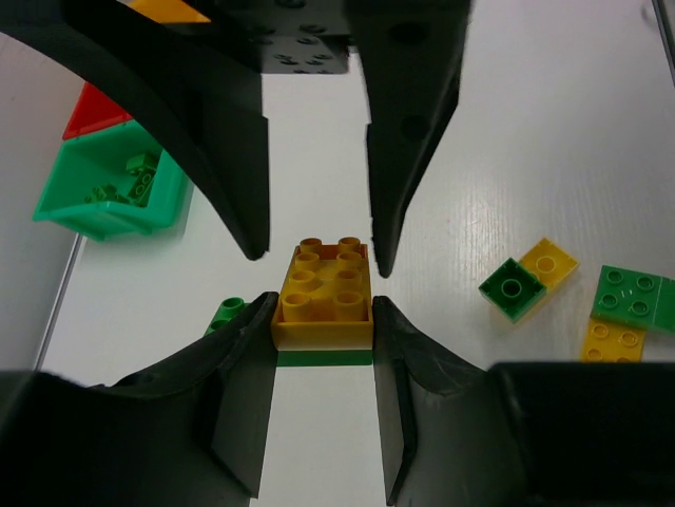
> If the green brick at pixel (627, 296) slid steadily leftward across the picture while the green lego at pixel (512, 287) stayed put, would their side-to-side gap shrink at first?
yes
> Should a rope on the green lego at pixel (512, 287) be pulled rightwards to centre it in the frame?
no
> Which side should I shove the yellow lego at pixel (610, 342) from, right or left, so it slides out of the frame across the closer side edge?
left
